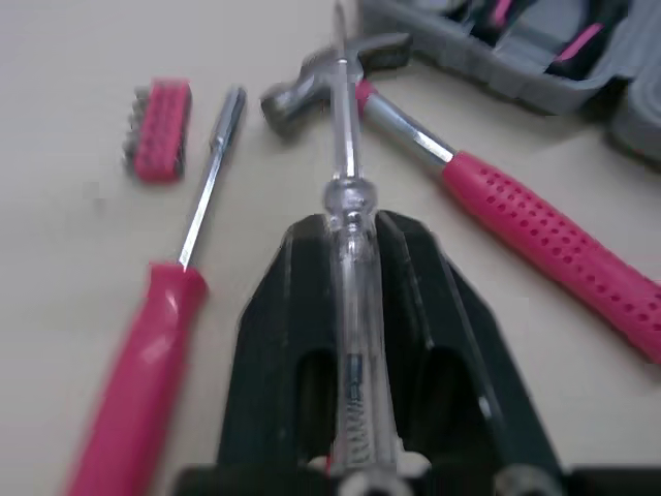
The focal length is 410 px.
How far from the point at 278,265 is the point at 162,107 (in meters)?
0.163

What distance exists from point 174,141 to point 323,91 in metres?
0.073

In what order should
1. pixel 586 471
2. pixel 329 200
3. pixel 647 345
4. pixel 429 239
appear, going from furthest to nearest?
pixel 647 345 > pixel 329 200 > pixel 429 239 > pixel 586 471

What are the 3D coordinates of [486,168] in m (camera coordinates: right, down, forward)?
(0.064, -0.032, 0.164)

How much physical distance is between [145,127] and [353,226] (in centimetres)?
14.6

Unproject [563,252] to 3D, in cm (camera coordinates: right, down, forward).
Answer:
(8.9, 0.2, 15.3)

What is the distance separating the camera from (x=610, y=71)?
0.554ft

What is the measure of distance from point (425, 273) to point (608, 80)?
0.164m

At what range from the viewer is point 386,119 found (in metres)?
0.179

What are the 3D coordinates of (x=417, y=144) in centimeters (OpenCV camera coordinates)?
(3.8, -4.5, 17.5)

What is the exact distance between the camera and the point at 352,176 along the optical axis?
10.7 cm

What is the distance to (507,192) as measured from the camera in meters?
0.160

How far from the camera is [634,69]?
16.8 cm

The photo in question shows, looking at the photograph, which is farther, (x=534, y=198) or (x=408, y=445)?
(x=534, y=198)

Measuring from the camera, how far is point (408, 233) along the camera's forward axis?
77mm

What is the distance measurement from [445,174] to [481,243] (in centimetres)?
3.4

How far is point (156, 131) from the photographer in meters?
0.190

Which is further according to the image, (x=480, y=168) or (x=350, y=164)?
(x=480, y=168)

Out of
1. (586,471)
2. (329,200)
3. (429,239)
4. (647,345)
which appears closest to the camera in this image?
(586,471)

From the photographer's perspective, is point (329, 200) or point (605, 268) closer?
point (329, 200)

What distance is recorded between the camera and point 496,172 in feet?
0.536

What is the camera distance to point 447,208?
0.180 m
